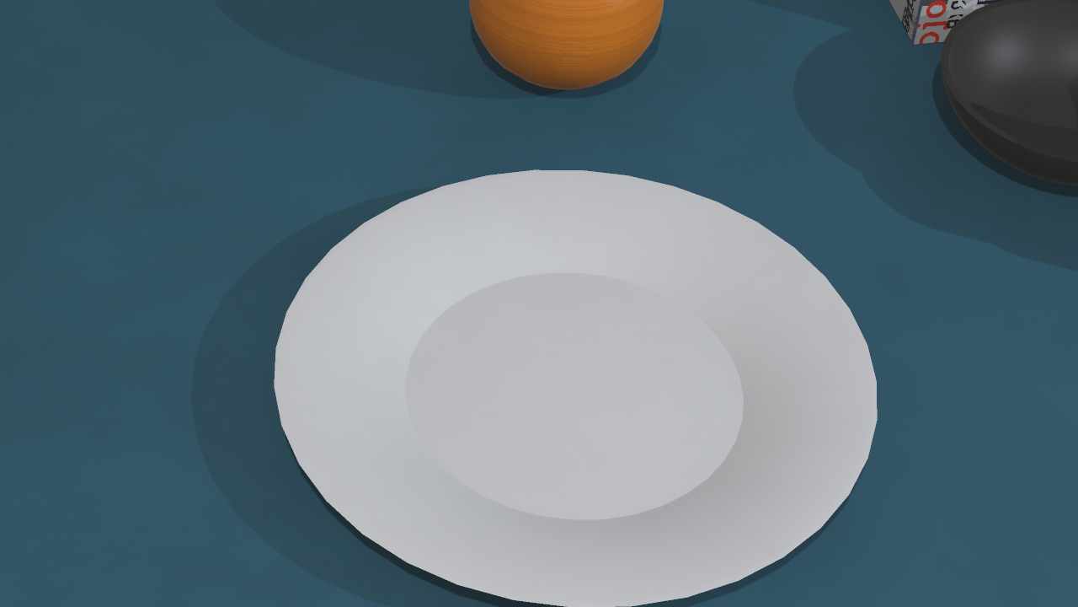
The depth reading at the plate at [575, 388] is 664 millimetres.
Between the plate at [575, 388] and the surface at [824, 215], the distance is 135 millimetres.
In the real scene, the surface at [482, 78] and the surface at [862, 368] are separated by 212 millimetres, point to point.
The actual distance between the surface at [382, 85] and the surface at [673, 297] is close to 160 millimetres.
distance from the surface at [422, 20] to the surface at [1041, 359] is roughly 287 millimetres
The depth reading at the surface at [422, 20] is 813 millimetres.
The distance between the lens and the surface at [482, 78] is 788 millimetres.
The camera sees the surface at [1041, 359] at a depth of 691 millimetres.
